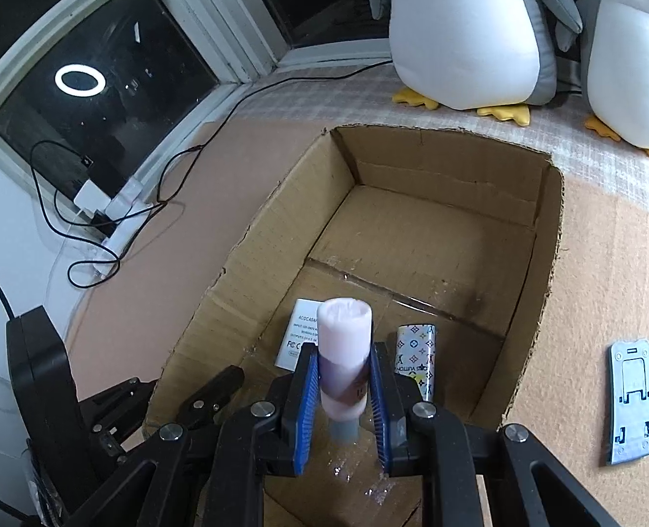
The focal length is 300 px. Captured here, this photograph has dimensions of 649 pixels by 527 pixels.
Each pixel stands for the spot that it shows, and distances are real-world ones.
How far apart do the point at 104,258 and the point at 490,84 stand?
1.733ft

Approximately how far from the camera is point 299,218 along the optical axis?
221 millimetres

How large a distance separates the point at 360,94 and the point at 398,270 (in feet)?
0.876

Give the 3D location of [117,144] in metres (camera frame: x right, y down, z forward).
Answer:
(-0.373, -0.214, 0.420)

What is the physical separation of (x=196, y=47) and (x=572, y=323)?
68.1 cm

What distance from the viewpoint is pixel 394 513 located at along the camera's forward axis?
123 mm

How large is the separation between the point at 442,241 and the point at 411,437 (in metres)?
0.153

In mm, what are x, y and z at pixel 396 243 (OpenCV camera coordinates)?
(51, -14, 210)

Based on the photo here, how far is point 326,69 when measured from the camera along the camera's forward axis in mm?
422

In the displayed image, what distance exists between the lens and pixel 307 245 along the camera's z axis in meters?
0.236

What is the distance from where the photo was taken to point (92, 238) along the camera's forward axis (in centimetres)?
36.5

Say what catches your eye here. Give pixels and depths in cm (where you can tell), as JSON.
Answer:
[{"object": "white AC adapter", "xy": [300, 330], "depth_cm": 18.3}, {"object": "white patterned tube", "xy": [415, 360], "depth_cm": 15.7}, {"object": "blue-grey plastic stand", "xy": [632, 404]}, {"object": "grey cap", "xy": [344, 430], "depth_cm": 11.5}, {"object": "open cardboard box", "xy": [263, 247], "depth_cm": 20.4}]

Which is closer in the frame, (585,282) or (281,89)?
(585,282)

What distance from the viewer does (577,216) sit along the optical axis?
0.548 feet

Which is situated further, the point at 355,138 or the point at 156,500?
the point at 355,138

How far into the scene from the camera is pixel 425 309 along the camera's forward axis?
0.179 meters

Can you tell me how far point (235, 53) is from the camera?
1.508 feet

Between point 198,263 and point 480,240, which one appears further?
point 198,263
